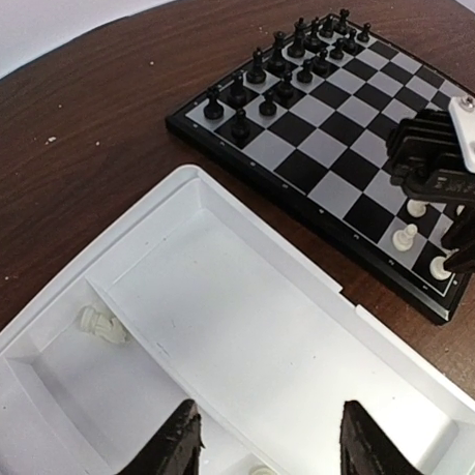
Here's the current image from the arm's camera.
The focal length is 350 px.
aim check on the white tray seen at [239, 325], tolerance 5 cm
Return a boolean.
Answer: false
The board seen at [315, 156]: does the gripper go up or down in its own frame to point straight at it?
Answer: up
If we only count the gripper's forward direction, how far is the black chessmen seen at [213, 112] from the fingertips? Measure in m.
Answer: around 0.239 m
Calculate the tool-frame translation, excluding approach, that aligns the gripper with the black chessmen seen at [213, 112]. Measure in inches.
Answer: left by 2.0 in, up by 2.7 in
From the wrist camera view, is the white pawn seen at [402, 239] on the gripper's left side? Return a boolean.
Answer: false
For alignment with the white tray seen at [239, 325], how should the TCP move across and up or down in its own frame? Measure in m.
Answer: left by 0.021 m, down by 0.059 m
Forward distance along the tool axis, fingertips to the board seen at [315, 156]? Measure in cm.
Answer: around 21.5 cm
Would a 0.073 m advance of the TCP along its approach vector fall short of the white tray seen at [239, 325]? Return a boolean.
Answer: true
